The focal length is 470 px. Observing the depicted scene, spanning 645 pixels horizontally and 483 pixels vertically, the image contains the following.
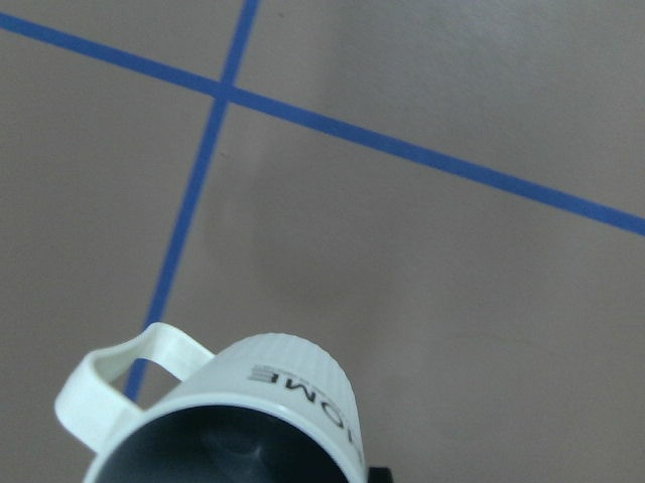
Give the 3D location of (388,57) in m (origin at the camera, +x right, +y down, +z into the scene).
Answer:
(0.040, -0.113, 0.289)

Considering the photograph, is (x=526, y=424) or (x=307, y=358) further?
(x=526, y=424)

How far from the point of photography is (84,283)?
0.308 metres

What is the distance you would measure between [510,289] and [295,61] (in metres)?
0.195

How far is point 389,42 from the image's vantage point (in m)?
0.289

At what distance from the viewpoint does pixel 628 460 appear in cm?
28.4

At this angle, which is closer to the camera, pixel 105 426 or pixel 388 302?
pixel 105 426

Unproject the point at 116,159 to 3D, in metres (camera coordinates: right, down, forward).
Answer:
(-0.135, -0.053, 0.304)

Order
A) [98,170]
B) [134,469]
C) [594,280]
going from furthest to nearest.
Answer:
[98,170] > [594,280] > [134,469]

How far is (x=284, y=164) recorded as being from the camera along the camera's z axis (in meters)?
0.296

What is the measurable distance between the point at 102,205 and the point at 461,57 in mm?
247

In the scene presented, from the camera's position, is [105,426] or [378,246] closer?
[105,426]

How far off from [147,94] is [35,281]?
0.145 metres

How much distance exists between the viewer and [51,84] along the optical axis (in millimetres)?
306

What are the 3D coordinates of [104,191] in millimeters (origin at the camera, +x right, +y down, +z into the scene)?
(-144, -32, 305)

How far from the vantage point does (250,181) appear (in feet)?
0.977

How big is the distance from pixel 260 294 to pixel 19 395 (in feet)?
0.590

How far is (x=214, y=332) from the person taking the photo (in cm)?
30.2

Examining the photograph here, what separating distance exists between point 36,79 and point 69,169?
63 mm

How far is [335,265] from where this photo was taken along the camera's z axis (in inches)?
11.60

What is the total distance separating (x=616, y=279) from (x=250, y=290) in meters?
0.225

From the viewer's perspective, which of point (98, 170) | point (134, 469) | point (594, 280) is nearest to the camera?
point (134, 469)

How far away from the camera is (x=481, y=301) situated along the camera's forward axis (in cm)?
28.8
